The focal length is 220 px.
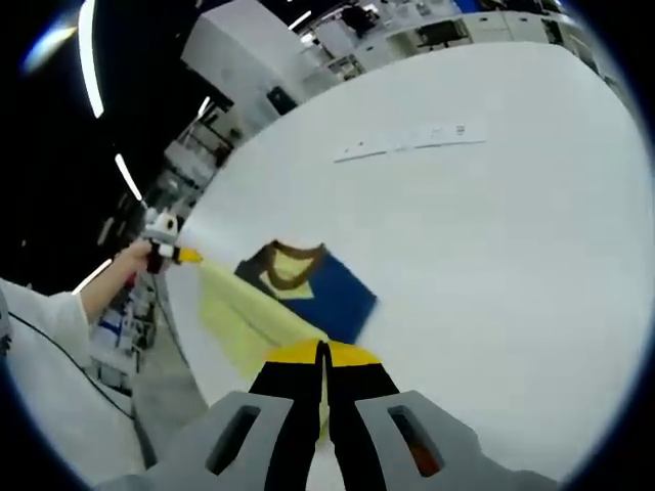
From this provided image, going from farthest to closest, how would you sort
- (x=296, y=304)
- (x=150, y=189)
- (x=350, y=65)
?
(x=150, y=189)
(x=350, y=65)
(x=296, y=304)

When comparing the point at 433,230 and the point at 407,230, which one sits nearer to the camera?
the point at 433,230

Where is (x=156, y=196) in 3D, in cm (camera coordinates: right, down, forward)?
(-485.6, -143.1, 480.7)

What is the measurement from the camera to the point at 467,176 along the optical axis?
21.6 cm

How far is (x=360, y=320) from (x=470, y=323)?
0.363 feet

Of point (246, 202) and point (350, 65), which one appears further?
point (350, 65)

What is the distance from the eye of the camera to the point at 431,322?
174 mm

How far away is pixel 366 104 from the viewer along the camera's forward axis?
0.50 metres

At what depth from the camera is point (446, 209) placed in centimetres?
21.8

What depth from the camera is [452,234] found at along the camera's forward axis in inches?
7.89

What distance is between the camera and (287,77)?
6.869ft

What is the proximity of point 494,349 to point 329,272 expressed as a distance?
0.21 m

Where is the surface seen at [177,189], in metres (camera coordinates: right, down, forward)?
(-4.240, -1.641, 5.128)

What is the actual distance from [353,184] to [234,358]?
36.3 cm

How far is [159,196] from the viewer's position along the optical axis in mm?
4859

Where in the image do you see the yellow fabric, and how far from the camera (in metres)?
[246, 322], 0.338 metres

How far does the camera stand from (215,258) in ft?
2.01

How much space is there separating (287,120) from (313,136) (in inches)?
21.17
